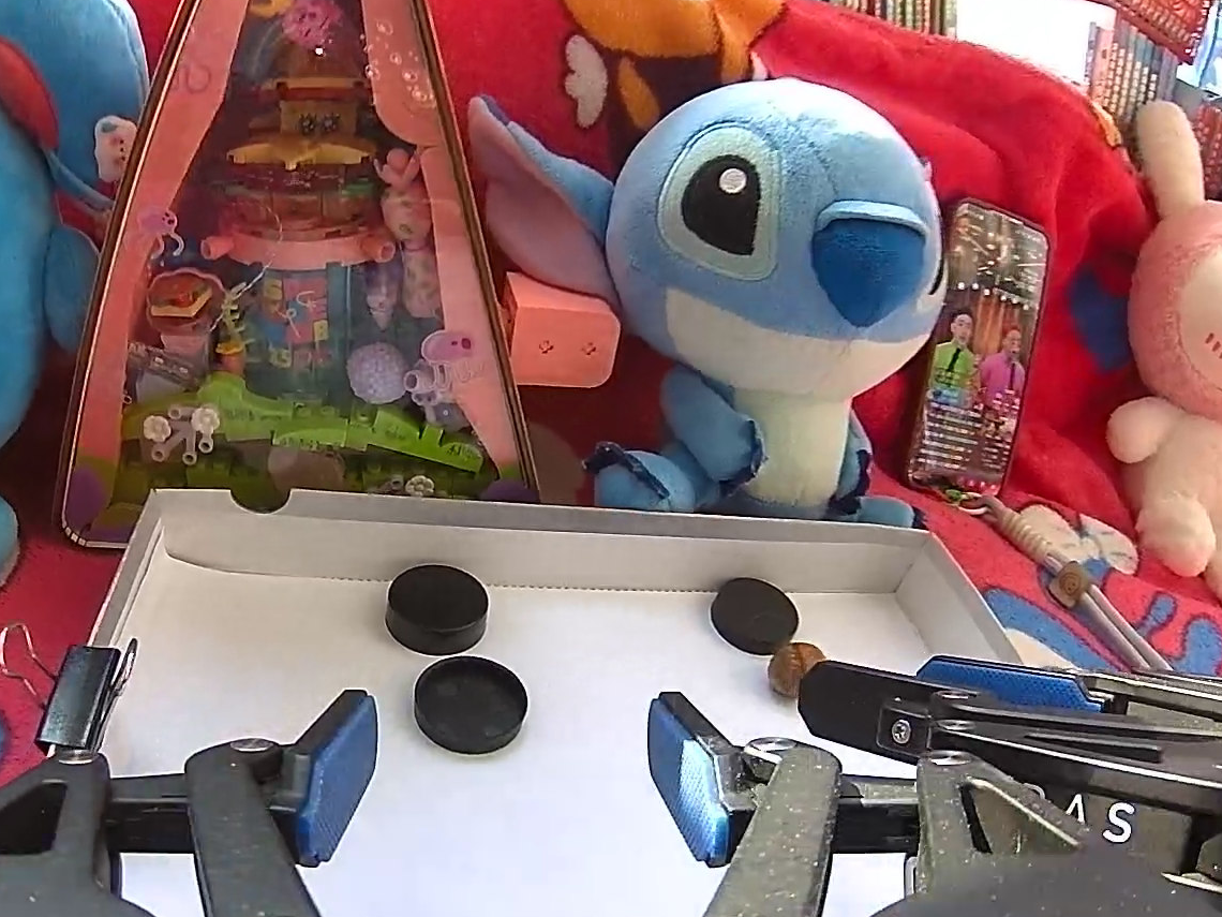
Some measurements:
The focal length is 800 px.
(1) Splitting the photo down the middle, which half would be wrong to throw away if the binder clip is needed, left or right?
Solution: Left
(2) Which side of the black cap at <472, 705>, right or left from the camera's view, can a gripper come in from sideways with no risk of bumping the blue long-eared plush?
Solution: Left
(3) Someone behind the camera has a finger on the binder clip. Should I tell them to slide it left or right to reach the blue long-eared plush?
Solution: Right
(4) Sliding the pink triangular display case at <298, 268> straight sideways out of the frame, which way is the longer trip, left or right?
Solution: Right
